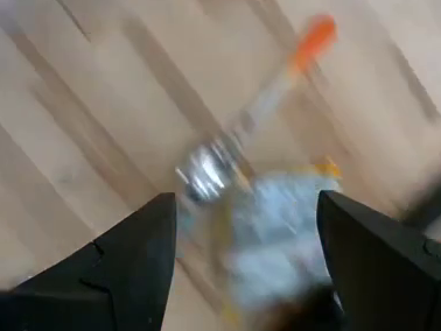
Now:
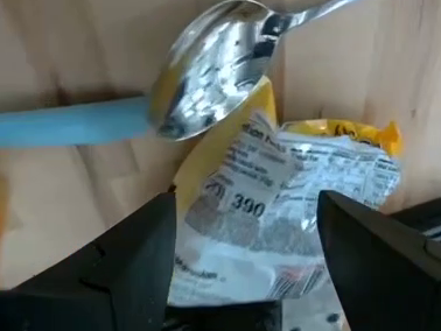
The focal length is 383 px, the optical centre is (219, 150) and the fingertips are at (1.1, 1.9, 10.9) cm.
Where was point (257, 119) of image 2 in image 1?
[240, 188]
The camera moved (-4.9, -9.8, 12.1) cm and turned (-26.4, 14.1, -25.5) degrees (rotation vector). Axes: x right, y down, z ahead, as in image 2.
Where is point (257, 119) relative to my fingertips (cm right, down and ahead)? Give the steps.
Match in image 1: (240, 188)
Lens distortion: small
Corrected for the turn = (240, 188) rotated by (26.4, -14.1, 25.5) degrees = (166, -7)
Shift in y = -7 - 119 = -126 px
Pixels from centre = -7 - 150 = -157 px
Depth = (focal length * move down - pixels from centre * move ahead) / shift = (383 * (-9.8) - (-157) * 12.1) / (-126) = (-3753.4 - (-1899.7)) / (-126) = -1853.7 / (-126) = 14.7 cm
Right of the camera = (x - centre x) * depth / focal length = (257 - 219) * 14.7 / 383 = 1.5 cm
Down from the camera = (y - centre y) * depth / focal length = (119 - 150) * 14.7 / 383 = -1.2 cm
From the fingertips = (right, down, depth) - fingertips = (1.5, -1.2, 14.7) - (1.1, 1.9, 10.9) = (0.4, -3.1, 3.8) cm
Between the fingers? no
